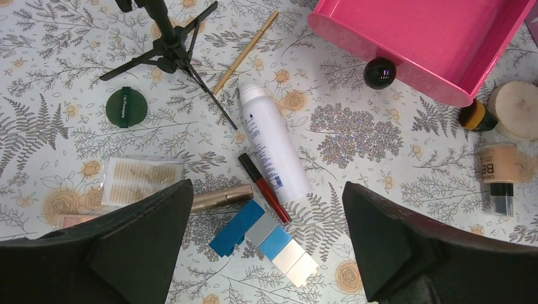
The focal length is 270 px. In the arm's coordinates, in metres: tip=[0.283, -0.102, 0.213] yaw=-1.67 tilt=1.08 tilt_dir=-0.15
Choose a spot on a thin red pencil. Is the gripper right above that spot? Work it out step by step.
Thin red pencil: pixel (263, 188)
Going straight down, the gripper lands at: (256, 199)
Gap right in the image ≈ 0.010 m
Gap up in the image ≈ 0.016 m
Image right, in the arm's axes = (cos(yaw), sin(yaw)) = (cos(-1.67), sin(-1.67)) = (-0.099, -0.995)
Image up, in the arm's axes = (-sin(yaw), cos(yaw)) = (0.995, -0.099)
Move = gap right · image right + gap up · image up = 0.010 · (-0.099, -0.995) + 0.016 · (0.995, -0.099) = (0.015, -0.012) m
New position = tip + move = (0.283, -0.102) + (0.015, -0.012) = (0.298, -0.114) m
Distance to move = √(0.015² + (-0.012)²) = 0.019 m
Lined up (within 0.02 m)? 0.019 < 0.02, so yes
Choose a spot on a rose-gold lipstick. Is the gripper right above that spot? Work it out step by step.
Rose-gold lipstick: pixel (222, 197)
Going straight down, the gripper lands at: (256, 199)
Gap right in the image ≈ -0.039 m
Gap up in the image ≈ 0.005 m
Image right, in the arm's axes = (cos(yaw), sin(yaw)) = (cos(-1.67), sin(-1.67)) = (-0.099, -0.995)
Image up, in the arm's axes = (-sin(yaw), cos(yaw)) = (0.995, -0.099)
Move = gap right · image right + gap up · image up = -0.039 · (-0.099, -0.995) + 0.005 · (0.995, -0.099) = (0.009, 0.038) m
New position = tip + move = (0.283, -0.102) + (0.009, 0.038) = (0.292, -0.064) m
Distance to move = √(0.009² + 0.038²) = 0.039 m
Lined up (within 0.02 m)? 0.039 ≥ 0.02, so no
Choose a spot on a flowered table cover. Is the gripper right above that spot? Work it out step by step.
Flowered table cover: pixel (57, 126)
Going straight down, the gripper lands at: (256, 199)
Gap right in the image ≈ -0.252 m
Gap up in the image ≈ 0.092 m
Image right, in the arm's axes = (cos(yaw), sin(yaw)) = (cos(-1.67), sin(-1.67)) = (-0.099, -0.995)
Image up, in the arm's axes = (-sin(yaw), cos(yaw)) = (0.995, -0.099)
Move = gap right · image right + gap up · image up = -0.252 · (-0.099, -0.995) + 0.092 · (0.995, -0.099) = (0.116, 0.242) m
New position = tip + move = (0.283, -0.102) + (0.116, 0.242) = (0.399, 0.140) m
Distance to move = √(0.116² + 0.242²) = 0.268 m
Lined up (within 0.02 m)? 0.268 ≥ 0.02, so no
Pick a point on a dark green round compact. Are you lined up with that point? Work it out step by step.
Dark green round compact: pixel (125, 106)
Going straight down, the gripper lands at: (256, 199)
Gap right in the image ≈ -0.166 m
Gap up in the image ≈ 0.118 m
Image right, in the arm's axes = (cos(yaw), sin(yaw)) = (cos(-1.67), sin(-1.67)) = (-0.099, -0.995)
Image up, in the arm's axes = (-sin(yaw), cos(yaw)) = (0.995, -0.099)
Move = gap right · image right + gap up · image up = -0.166 · (-0.099, -0.995) + 0.118 · (0.995, -0.099) = (0.134, 0.153) m
New position = tip + move = (0.283, -0.102) + (0.134, 0.153) = (0.417, 0.051) m
Distance to move = √(0.134² + 0.153²) = 0.203 m
Lined up (within 0.02 m)? 0.203 ≥ 0.02, so no
